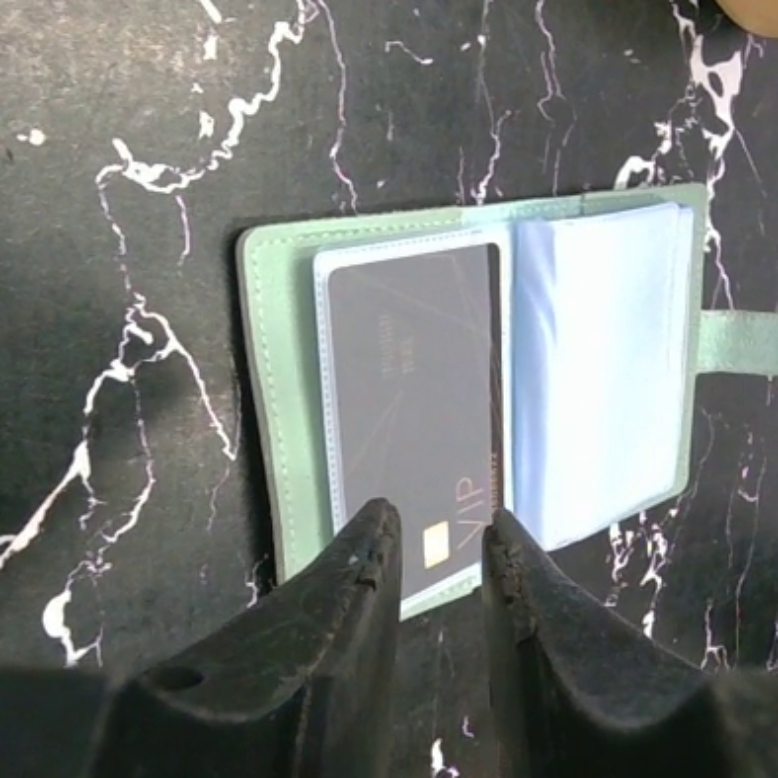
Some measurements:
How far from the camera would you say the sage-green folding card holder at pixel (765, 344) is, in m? 0.285m
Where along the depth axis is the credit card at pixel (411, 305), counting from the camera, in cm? 19.9cm
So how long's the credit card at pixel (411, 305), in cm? 8.7cm
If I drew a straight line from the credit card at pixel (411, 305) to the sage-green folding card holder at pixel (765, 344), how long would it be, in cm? 14.3cm
